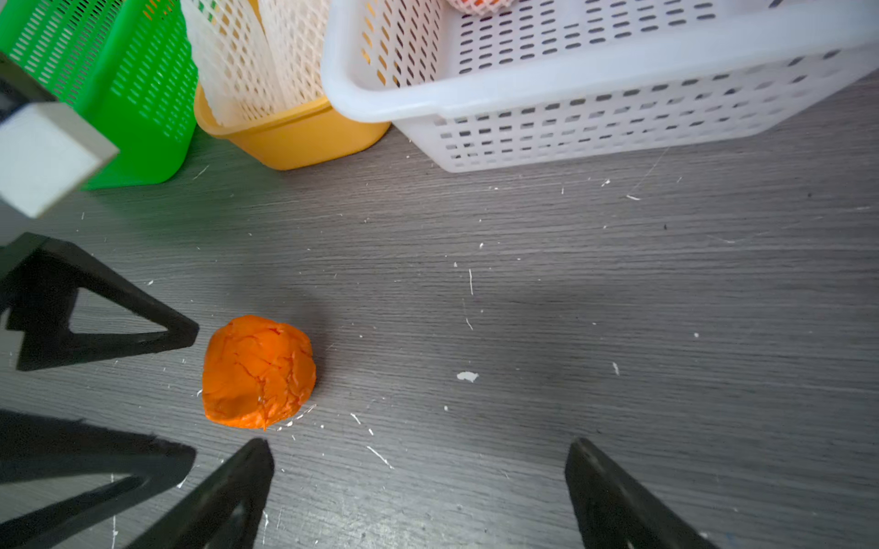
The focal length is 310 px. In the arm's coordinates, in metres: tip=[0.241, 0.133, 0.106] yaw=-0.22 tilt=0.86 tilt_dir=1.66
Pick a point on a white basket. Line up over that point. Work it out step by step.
White basket: at (545, 81)
Spot straight below the gripper: (479, 426)
Gap right in the picture ≈ 0.047 m
Gap up in the picture ≈ 0.112 m
Picture right, in the arm's axes = (cos(yaw), sin(yaw)) = (cos(-0.22), sin(-0.22)) = (0.976, -0.218)
Picture up, in the arm's axes = (-sin(yaw), cos(yaw)) = (0.218, 0.976)
Move = gap right × picture right + gap up × picture up = 0.047 × (0.976, -0.218) + 0.112 × (0.218, 0.976) = (0.070, 0.099) m
Goal = tip + move = (0.241, 0.133) + (0.070, 0.099) = (0.311, 0.232) m
Distance to move = √(0.070² + 0.099²) = 0.121 m
Lined up before moving (within 0.02 m)? 0.121 ≥ 0.02, so no
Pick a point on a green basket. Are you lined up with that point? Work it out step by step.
Green basket: at (105, 52)
Spot straight below the gripper: (479, 426)
Gap right in the picture ≈ -0.262 m
Gap up in the picture ≈ 0.251 m
Picture right, in the arm's axes = (cos(yaw), sin(yaw)) = (cos(-0.22), sin(-0.22)) = (0.976, -0.218)
Picture up, in the arm's axes = (-sin(yaw), cos(yaw)) = (0.218, 0.976)
Move = gap right × picture right + gap up × picture up = -0.262 × (0.976, -0.218) + 0.251 × (0.218, 0.976) = (-0.201, 0.302) m
Goal = tip + move = (0.241, 0.133) + (-0.201, 0.302) = (0.040, 0.435) m
Distance to move = √((-0.201)² + 0.302²) = 0.363 m
Lined up (within 0.02 m)? 0.363 ≥ 0.02, so no
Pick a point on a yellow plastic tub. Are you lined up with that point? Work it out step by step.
Yellow plastic tub: at (306, 136)
Spot straight below the gripper: (479, 426)
Gap right in the picture ≈ -0.111 m
Gap up in the picture ≈ 0.186 m
Picture right, in the arm's axes = (cos(yaw), sin(yaw)) = (cos(-0.22), sin(-0.22)) = (0.976, -0.218)
Picture up, in the arm's axes = (-sin(yaw), cos(yaw)) = (0.218, 0.976)
Move = gap right × picture right + gap up × picture up = -0.111 × (0.976, -0.218) + 0.186 × (0.218, 0.976) = (-0.068, 0.206) m
Goal = tip + move = (0.241, 0.133) + (-0.068, 0.206) = (0.173, 0.339) m
Distance to move = √((-0.068)² + 0.206²) = 0.217 m
Lined up (within 0.02 m)? 0.217 ≥ 0.02, so no
